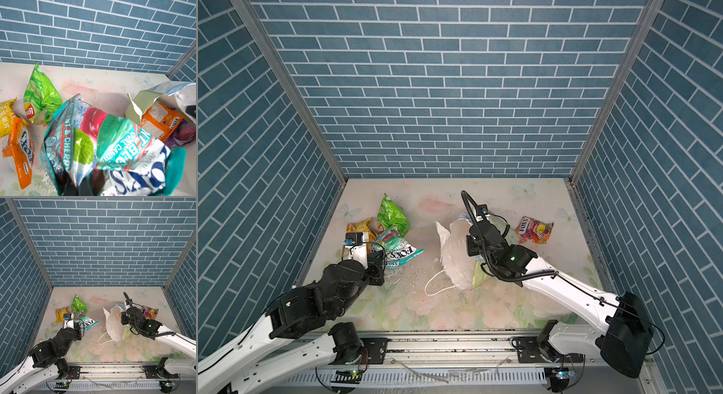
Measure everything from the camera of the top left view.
Question: Tell me the distance from the camera to the purple pack located at column 183, row 134. [centimetres]
Answer: 35.3

Question: From the camera, how far is the orange pack located at column 18, row 153 in centimetres?
Answer: 20.4

Question: What distance separates the point at column 97, row 101 from the camera in centimetres?
Answer: 50.8

Question: What's the distance from my viewpoint to the teal packet located at column 102, row 144 in centimetres?
Answer: 7.9

Question: In the actual world, the purple pack located at column 183, row 134 is how far from the orange pack located at column 18, row 153 in centimetres?
Answer: 43.1

Question: What is the depth value of the point at column 187, row 18 in centimetres?
Answer: 67.7

Question: What's the 3D distance the teal packet located at column 102, row 144 to the point at column 41, row 181 in centimetres?
Answer: 29.3

